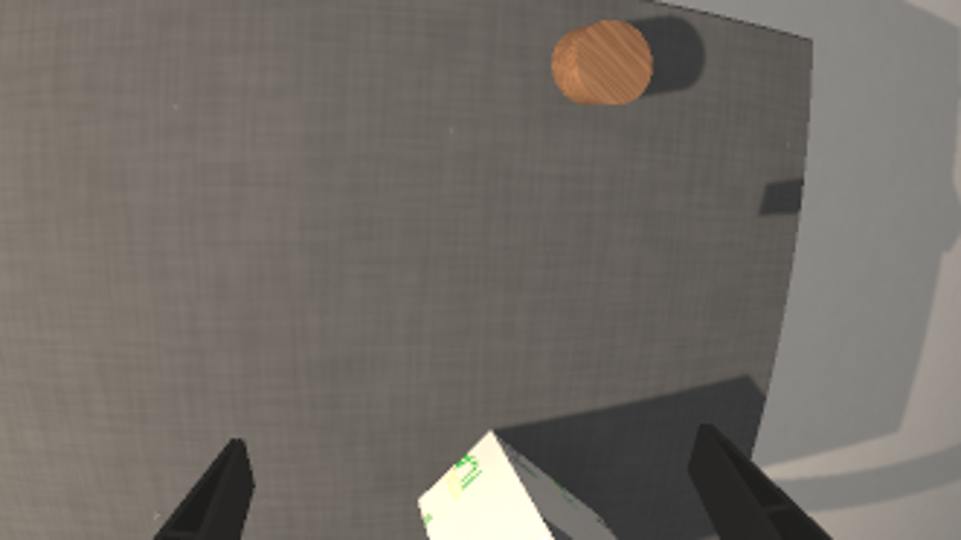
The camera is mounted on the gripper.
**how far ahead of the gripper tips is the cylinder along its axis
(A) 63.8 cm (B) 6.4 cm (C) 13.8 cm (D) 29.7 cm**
C

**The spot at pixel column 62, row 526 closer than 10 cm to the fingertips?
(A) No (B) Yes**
A

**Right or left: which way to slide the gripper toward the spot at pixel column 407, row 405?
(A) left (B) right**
A

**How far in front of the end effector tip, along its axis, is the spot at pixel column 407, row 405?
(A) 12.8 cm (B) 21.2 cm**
A

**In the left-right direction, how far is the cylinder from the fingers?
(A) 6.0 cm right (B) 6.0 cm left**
A

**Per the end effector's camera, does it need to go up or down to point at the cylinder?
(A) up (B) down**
A

